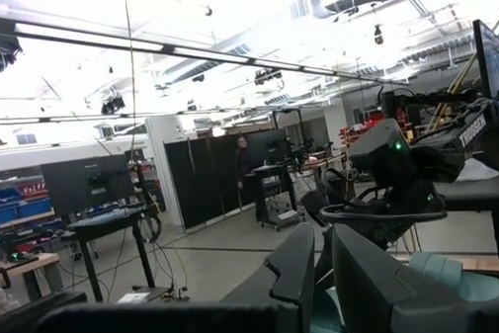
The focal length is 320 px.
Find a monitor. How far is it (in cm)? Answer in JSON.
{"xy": [89, 183], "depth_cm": 276.8}
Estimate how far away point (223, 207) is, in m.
5.721
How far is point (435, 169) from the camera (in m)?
0.407
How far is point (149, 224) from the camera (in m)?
3.059
